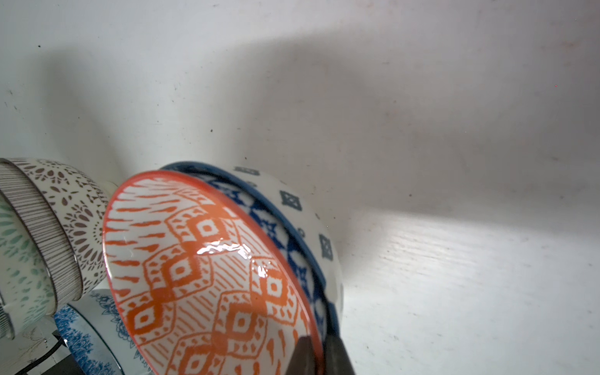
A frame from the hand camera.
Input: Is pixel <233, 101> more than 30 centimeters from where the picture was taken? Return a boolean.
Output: false
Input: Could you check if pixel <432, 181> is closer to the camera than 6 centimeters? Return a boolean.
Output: false
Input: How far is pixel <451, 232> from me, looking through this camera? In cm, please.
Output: 11.5 centimeters
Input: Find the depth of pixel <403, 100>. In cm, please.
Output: 10.9 centimeters
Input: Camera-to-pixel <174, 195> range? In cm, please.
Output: 12.5 centimeters
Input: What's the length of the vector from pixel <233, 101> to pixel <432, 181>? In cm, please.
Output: 11.2 centimeters
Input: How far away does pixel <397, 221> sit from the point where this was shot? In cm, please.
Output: 12.5 centimeters
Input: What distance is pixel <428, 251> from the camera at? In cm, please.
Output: 12.2 centimeters
